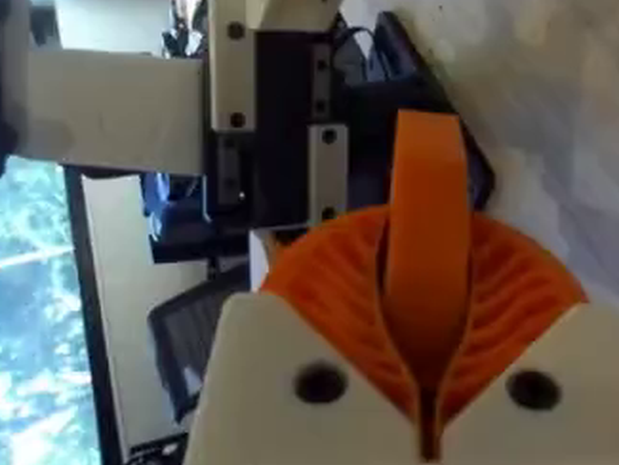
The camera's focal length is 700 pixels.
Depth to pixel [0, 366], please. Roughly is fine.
2.6 meters.
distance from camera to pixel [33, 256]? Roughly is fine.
2.8 meters.
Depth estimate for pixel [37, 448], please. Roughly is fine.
2.5 meters.
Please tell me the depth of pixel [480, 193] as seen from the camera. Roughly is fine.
0.5 meters.
